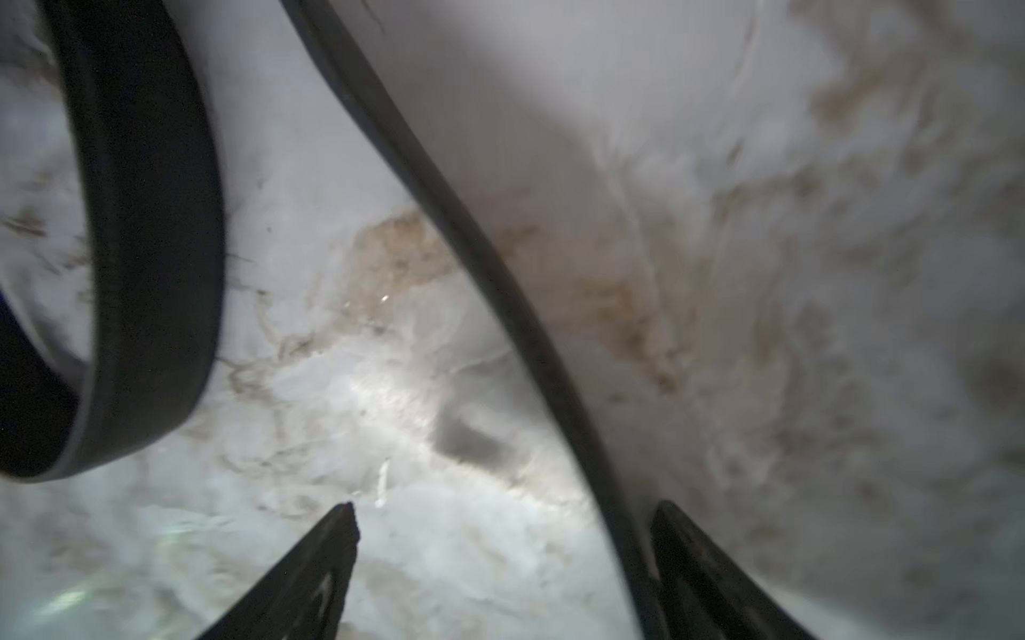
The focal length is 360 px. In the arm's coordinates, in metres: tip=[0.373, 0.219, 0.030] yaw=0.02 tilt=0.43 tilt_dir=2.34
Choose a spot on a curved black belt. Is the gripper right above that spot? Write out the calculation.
Curved black belt: at (144, 141)
Where the gripper would land: (520, 492)
Error right in the image ≈ -0.105 m
Error up in the image ≈ 0.095 m
Image right, in the arm's axes = (cos(yaw), sin(yaw)) = (cos(0.02), sin(0.02)) = (1.000, 0.020)
Image up, in the arm's axes = (-sin(yaw), cos(yaw)) = (-0.020, 1.000)
Move = error right * image right + error up * image up = -0.105 * (1.000, 0.020) + 0.095 * (-0.020, 1.000) = (-0.107, 0.093) m
New position = tip + move = (0.373, 0.219) + (-0.107, 0.093) = (0.266, 0.312) m
Distance to move = sqrt((-0.107)^2 + 0.093^2) = 0.142 m
Lined up (within 0.02 m)? 0.142 >= 0.02, so no
